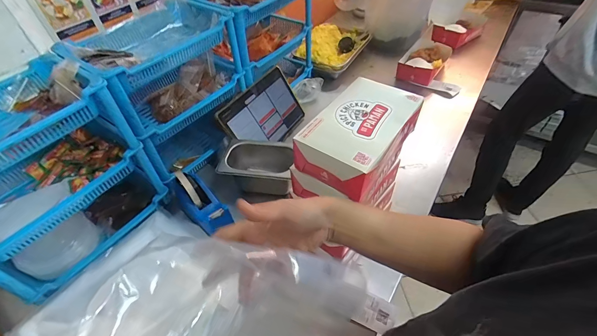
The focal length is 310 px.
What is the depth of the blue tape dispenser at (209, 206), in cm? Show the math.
Opposite edges: (175, 177), (223, 226)
Physical size ≈ 14.3 cm
Size in the image = sqrt((223 - 175)^2 + (226 - 177)^2) = 69 px
Depth = focal length * physical size / size in the image = 310 * 14.3 / 69 = 64.2 cm
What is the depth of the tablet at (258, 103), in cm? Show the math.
Opposite edges: (227, 135), (290, 87)
Physical size ≈ 21.0 cm
Size in the image = sqrt((290 - 227)^2 + (135 - 87)^2) = 79 px
Depth = focal length * physical size / size in the image = 310 * 21.0 / 79 = 82.4 cm
